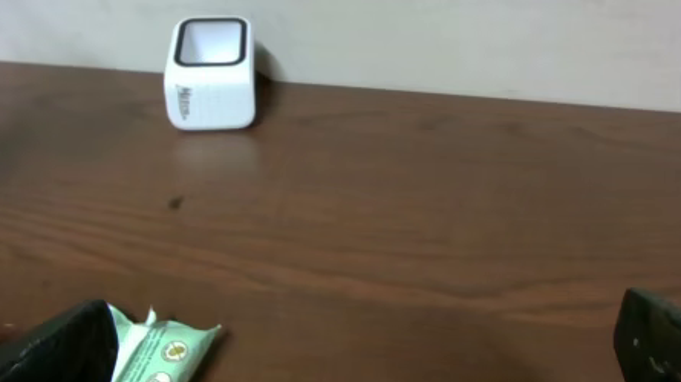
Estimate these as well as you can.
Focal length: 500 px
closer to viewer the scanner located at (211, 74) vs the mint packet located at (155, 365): the mint packet
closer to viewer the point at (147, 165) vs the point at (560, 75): the point at (147, 165)
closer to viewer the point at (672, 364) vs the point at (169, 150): the point at (672, 364)
